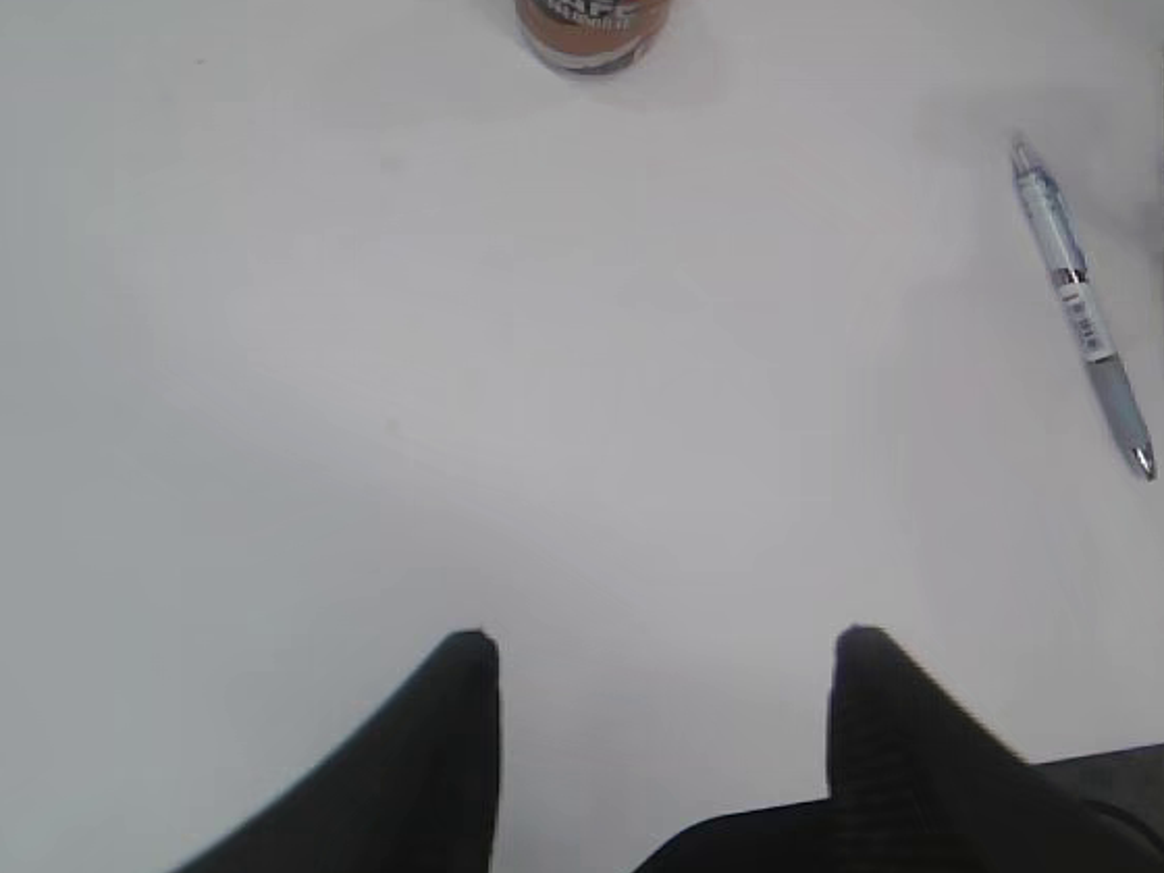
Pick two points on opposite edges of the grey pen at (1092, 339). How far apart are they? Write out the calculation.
Physical size ≈ 15.2 cm
Opposite edges: (1019, 137), (1141, 473)
Size in pixels = √((1141 - 1019)² + (473 - 137)²) = 357 px
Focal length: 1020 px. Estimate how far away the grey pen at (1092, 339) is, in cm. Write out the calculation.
Depth = focal length · physical size / size in pixels = 1020 · 15.2 / 357 = 43.4 cm
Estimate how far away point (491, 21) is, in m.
0.399
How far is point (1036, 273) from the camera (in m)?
0.436
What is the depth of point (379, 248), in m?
0.389
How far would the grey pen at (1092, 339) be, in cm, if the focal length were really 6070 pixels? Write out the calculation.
Depth = focal length · physical size / size in pixels = 6070 · 15.2 / 357 = 258.4 cm
